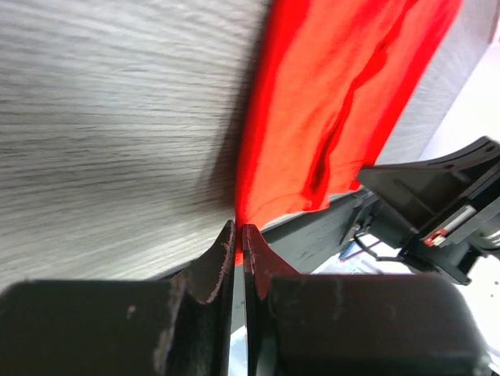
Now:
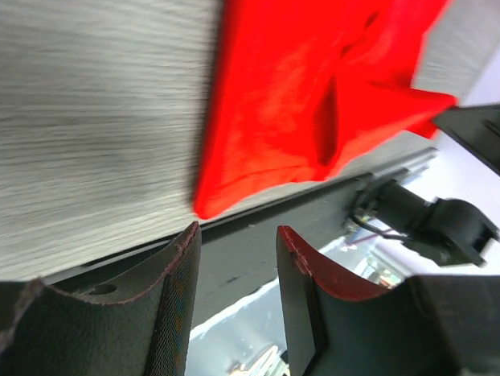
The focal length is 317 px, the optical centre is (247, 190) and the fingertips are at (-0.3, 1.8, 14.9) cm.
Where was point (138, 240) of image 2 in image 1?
[176, 262]
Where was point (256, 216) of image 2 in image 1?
[270, 236]
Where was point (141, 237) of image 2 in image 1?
[178, 259]
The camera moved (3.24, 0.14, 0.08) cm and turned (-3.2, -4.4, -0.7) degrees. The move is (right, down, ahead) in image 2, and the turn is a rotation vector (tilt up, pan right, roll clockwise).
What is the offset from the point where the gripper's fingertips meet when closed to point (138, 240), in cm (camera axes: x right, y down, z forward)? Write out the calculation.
Same point in image 1: (176, 262)
Lens distortion: small
With the camera's turn undone = (176, 262) rotated by (3.2, 4.4, 0.7) degrees = (201, 242)
Shift in x = 201 - 138 = 63 px
Pixels from centre = 201 - 247 = -46 px
Depth = (focal length × move right - pixels from centre × move ahead) / shift = (317 × 3.24 - (-46) × 0.08) / 63 = (1027.08 - (-3.68)) / 63 = 1030.76 / 63 = 16.4 cm
Right of the camera = (x - centre x) × depth / focal length = (138 - 247) × 16.4 / 317 = -5.6 cm
Down from the camera = (y - centre y) × depth / focal length = (240 - 190) × 16.4 / 317 = 2.6 cm
From the fingertips = (right, down, depth) - fingertips = (-5.6, 2.6, 16.4) - (-0.3, 1.8, 14.9) = (-5.3, 0.8, 1.5) cm
Between the fingers? no
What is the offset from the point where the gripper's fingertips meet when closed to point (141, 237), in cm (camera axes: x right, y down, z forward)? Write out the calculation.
Same point in image 1: (178, 259)
Lens distortion: small
With the camera's turn undone = (178, 259) rotated by (3.2, 4.4, 0.7) degrees = (203, 239)
Shift in x = 203 - 141 = 62 px
Pixels from centre = 203 - 247 = -44 px
Depth = (focal length × move right - pixels from centre × move ahead) / shift = (317 × 3.24 - (-44) × 0.08) / 62 = (1027.08 - (-3.52)) / 62 = 1030.6 / 62 = 16.6 cm
Right of the camera = (x - centre x) × depth / focal length = (141 - 247) × 16.6 / 317 = -5.6 cm
Down from the camera = (y - centre y) × depth / focal length = (237 - 190) × 16.6 / 317 = 2.5 cm
From the fingertips = (right, down, depth) - fingertips = (-5.6, 2.5, 16.6) - (-0.3, 1.8, 14.9) = (-5.3, 0.7, 1.7) cm
Between the fingers? no
